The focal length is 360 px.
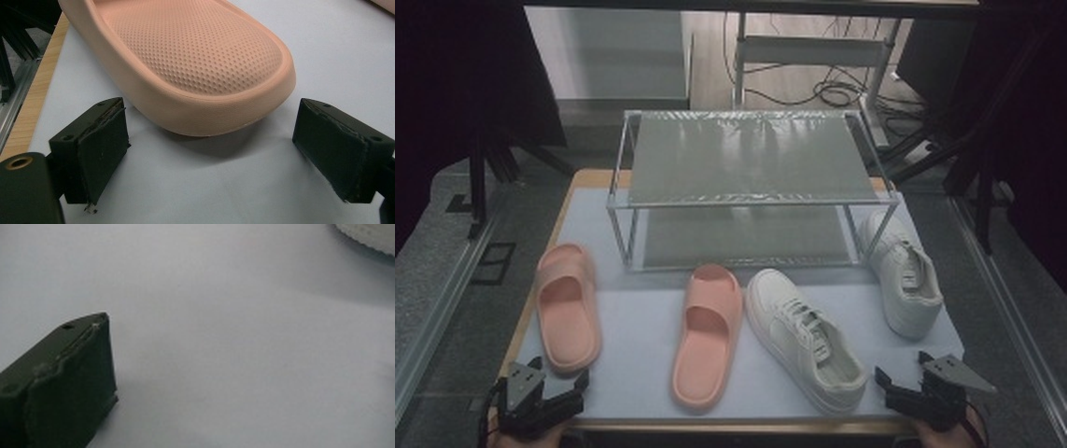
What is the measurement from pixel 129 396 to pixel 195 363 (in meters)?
0.021

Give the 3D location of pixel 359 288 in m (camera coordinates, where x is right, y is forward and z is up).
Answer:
(0.058, 0.120, 0.017)

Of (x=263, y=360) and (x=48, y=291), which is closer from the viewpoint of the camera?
(x=263, y=360)

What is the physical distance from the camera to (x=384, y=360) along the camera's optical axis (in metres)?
0.104

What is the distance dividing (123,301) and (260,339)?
0.049m

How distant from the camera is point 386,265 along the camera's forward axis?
0.411ft

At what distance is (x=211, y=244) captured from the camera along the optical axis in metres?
0.139

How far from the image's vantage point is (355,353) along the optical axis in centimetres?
10.6

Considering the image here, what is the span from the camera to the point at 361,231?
0.395 ft

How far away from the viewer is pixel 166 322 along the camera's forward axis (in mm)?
119

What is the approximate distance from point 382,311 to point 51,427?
10.3 cm

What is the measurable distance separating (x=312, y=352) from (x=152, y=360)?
0.049 metres

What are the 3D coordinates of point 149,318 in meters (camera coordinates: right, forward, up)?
(-0.016, 0.121, 0.006)

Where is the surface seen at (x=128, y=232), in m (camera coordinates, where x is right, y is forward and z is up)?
(-0.028, 0.147, 0.042)

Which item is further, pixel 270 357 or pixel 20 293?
pixel 20 293

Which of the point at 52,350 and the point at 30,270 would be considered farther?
the point at 30,270

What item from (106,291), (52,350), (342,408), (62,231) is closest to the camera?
(52,350)

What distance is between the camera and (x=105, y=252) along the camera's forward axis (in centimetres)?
14.1

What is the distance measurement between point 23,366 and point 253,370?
61mm

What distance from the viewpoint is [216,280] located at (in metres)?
0.128

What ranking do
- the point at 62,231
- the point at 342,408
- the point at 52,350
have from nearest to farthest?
the point at 52,350 < the point at 342,408 < the point at 62,231

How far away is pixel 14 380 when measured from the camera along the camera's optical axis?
0.066m
